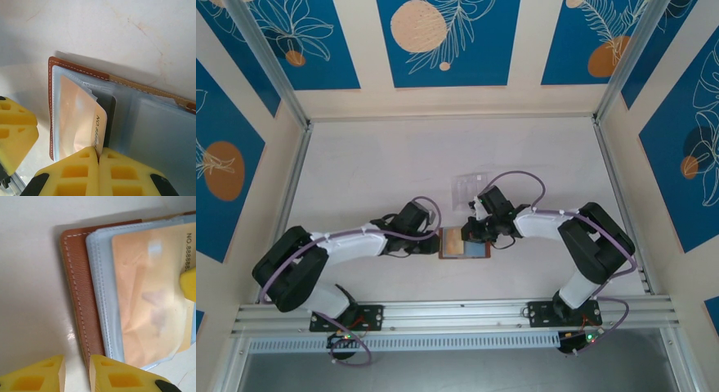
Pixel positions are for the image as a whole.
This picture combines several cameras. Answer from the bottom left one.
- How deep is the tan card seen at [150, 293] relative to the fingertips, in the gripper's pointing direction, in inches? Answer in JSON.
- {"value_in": 1.1}
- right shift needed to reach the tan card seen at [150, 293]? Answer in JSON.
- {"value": true}
